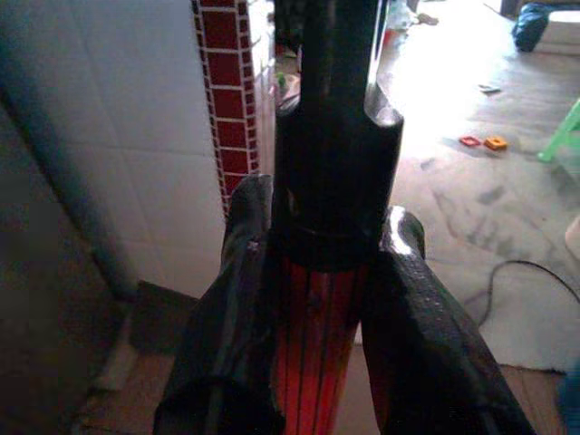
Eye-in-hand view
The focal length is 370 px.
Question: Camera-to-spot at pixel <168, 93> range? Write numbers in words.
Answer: twenty-two inches

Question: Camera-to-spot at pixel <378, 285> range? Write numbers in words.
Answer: three inches

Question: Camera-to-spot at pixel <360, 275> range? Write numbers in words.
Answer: three inches

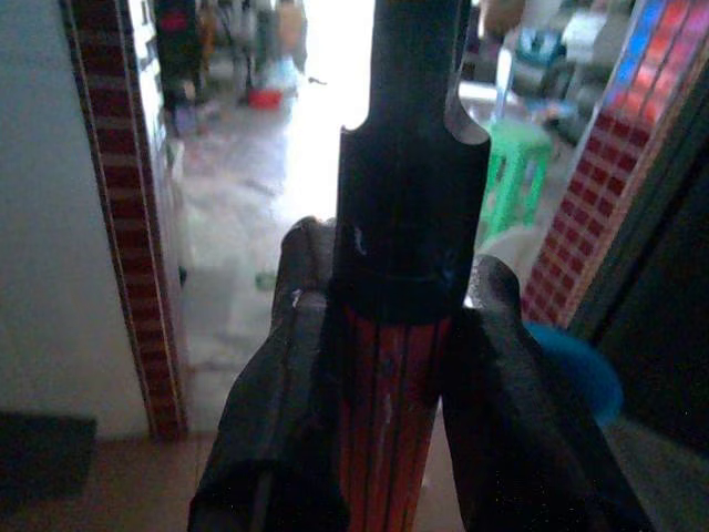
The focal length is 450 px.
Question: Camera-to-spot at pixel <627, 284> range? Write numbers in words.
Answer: forty-one inches

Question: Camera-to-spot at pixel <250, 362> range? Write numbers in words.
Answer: three inches

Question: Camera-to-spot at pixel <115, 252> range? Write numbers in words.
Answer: twenty-eight inches

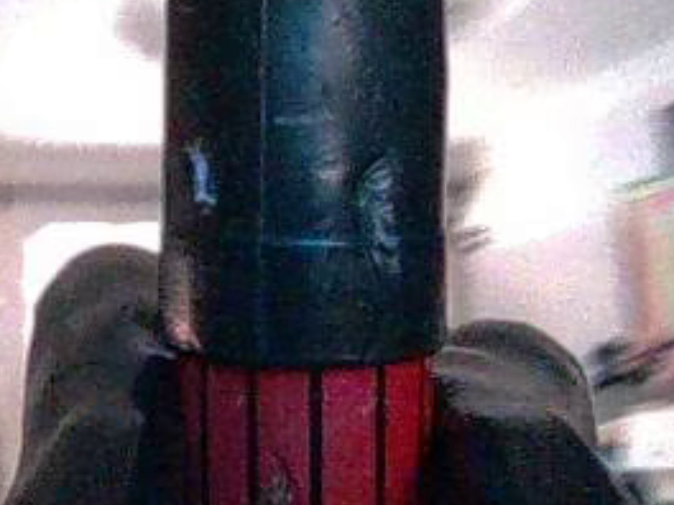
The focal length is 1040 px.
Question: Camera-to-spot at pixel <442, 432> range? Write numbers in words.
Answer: three inches

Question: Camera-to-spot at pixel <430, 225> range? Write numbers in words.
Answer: three inches

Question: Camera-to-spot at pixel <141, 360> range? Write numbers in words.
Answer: three inches

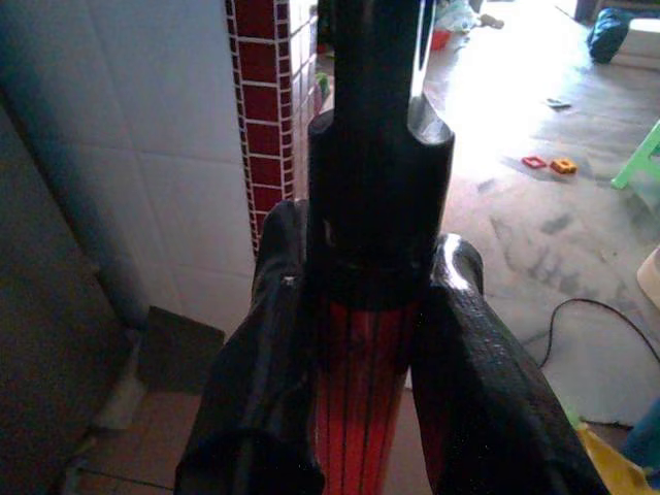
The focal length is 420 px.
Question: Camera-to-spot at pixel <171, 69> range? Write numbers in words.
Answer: twenty-one inches

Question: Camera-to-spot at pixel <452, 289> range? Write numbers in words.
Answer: three inches

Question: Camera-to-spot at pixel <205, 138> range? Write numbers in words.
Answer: twenty-three inches

